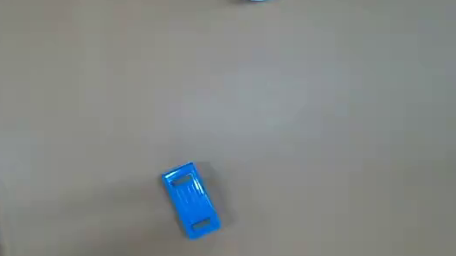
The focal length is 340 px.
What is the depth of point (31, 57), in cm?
53.6
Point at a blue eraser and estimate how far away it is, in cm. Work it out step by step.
Location: (183, 183)
Edges: (176, 168), (206, 233)
Apparent size = sqrt((206 - 176)^2 + (233 - 168)^2) = 72 px
True size: about 10.8 cm
Depth = focal length * true size / apparent size = 340 * 10.8 / 72 = 51.0 cm
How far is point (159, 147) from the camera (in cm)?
53.1
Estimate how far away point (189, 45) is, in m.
0.52
